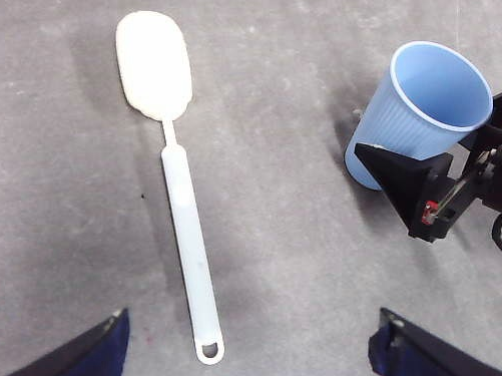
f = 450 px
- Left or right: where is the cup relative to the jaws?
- right
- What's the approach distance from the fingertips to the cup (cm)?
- about 28 centimeters
